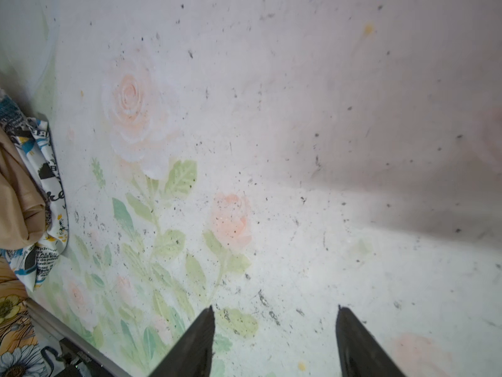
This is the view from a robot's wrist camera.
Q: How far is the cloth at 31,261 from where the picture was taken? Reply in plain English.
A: Measured from the camera, the cloth at 31,261 is 30.6 cm away.
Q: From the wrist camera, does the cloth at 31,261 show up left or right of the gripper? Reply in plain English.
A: For alignment with the cloth at 31,261, the direction of travel is left.
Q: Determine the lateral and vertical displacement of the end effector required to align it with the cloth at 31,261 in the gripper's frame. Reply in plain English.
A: The alignment correction needed for the cloth at 31,261 in the end effector's frame is 35.3 cm left and 12.5 cm down.
